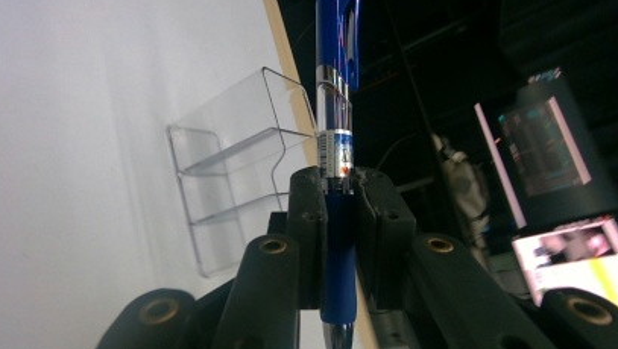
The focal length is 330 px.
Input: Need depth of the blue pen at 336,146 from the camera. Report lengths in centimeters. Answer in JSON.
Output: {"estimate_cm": 9}
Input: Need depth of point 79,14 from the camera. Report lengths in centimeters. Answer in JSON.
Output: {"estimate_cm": 23}
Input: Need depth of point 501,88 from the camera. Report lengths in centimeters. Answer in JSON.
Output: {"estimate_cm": 279}
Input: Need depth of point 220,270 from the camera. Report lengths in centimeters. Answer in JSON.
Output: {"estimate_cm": 26}
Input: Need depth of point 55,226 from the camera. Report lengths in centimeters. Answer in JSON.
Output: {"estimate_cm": 17}
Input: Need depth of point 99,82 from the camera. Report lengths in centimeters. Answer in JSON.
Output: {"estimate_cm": 22}
